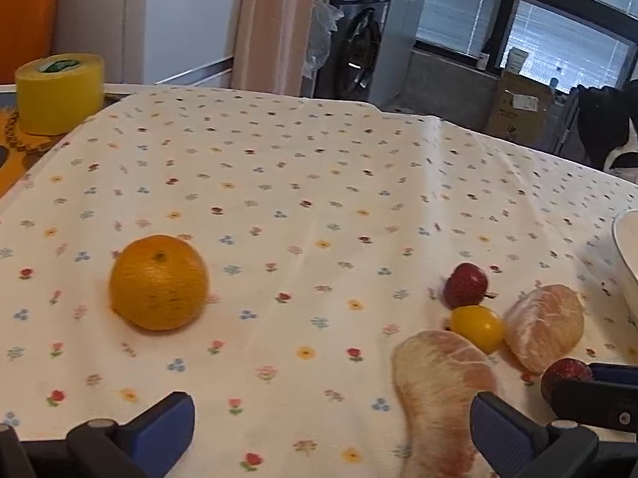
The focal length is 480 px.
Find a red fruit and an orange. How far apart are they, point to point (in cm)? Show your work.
Red fruit: at (466, 286), depth ≈ 24.2 cm
Orange: at (159, 277), depth ≈ 18.4 cm
Difference across the image ≈ 13.9 cm
Depth difference = 24.2 − 18.4 = 5.8 cm
Distance = √(difference across the image² + depth difference²) = √(13.9² + 5.8²) = 15.1 cm
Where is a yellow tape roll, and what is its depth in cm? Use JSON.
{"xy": [58, 91], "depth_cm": 31.1}
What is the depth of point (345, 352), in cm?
21.1
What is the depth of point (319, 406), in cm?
18.7
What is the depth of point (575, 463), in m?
0.077
